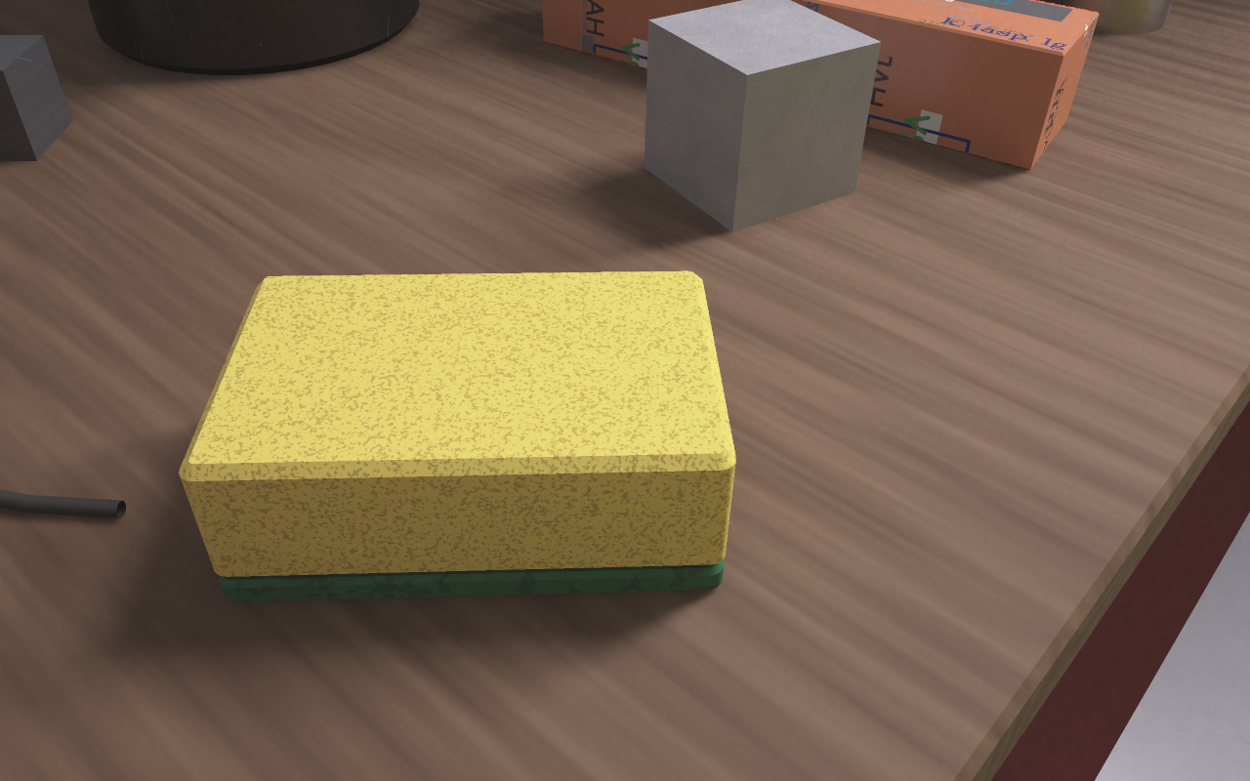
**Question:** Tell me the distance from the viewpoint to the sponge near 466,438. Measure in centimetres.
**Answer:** The depth at the sponge near 466,438 is 17.2 cm.

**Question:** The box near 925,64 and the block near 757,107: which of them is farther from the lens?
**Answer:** Looking at the box near 925,64 and the block near 757,107, the one further back is the box.

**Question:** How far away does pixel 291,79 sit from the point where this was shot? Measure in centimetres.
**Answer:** The distance between the lens and pixel 291,79 is 37.1 cm.

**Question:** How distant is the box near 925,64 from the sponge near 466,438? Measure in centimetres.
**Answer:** The direct distance between the sponge near 466,438 and the box near 925,64 works out to 22.5 cm.

